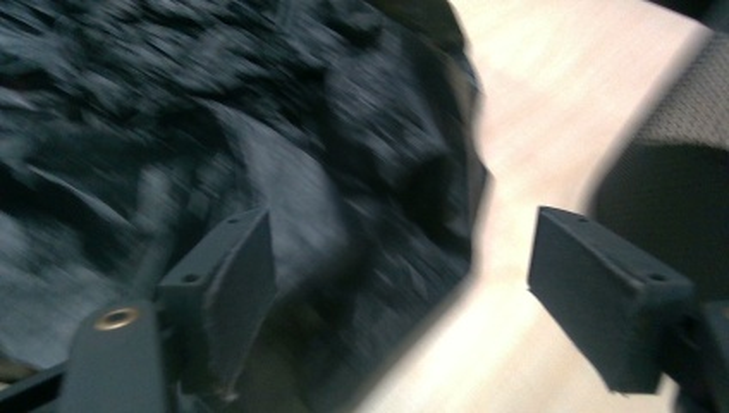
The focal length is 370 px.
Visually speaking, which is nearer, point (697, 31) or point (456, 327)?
point (456, 327)

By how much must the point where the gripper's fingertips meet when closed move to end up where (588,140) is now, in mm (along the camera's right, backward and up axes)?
(162, -173, 53)

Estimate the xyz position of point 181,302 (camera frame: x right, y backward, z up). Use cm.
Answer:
(-3.2, -6.6, -1.7)

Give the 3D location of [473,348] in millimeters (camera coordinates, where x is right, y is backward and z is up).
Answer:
(55, -189, -72)

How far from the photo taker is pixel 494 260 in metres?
0.219

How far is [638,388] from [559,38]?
0.387 meters

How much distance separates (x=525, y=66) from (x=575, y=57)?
2.19 inches

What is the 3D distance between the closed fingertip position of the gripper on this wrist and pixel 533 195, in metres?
0.173

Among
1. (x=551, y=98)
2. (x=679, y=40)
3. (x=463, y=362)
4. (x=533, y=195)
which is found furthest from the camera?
(x=679, y=40)

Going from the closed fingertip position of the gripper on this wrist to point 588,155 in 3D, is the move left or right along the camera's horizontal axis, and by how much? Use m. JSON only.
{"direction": "right", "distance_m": 0.157}

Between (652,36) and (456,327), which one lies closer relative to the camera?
(456,327)

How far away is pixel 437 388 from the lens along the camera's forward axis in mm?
176

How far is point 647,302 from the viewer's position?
63 millimetres

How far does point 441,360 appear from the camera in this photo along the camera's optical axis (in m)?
0.184

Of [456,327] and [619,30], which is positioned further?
[619,30]

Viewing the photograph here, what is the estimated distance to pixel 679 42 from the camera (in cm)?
37.9

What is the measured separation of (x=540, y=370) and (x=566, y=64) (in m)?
0.280

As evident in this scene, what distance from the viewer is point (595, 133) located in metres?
0.289

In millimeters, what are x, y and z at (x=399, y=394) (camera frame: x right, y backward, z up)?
(16, -173, -87)

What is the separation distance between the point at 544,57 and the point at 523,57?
2.0 cm

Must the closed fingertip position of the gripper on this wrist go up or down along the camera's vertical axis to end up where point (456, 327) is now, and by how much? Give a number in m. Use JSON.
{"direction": "down", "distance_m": 0.061}

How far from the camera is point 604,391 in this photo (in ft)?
0.605

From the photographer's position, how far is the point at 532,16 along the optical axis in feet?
1.279

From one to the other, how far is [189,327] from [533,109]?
305mm

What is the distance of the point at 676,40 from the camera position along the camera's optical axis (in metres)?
0.382

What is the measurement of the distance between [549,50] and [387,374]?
33.2 centimetres

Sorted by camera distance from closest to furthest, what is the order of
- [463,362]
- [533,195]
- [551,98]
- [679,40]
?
[463,362], [533,195], [551,98], [679,40]
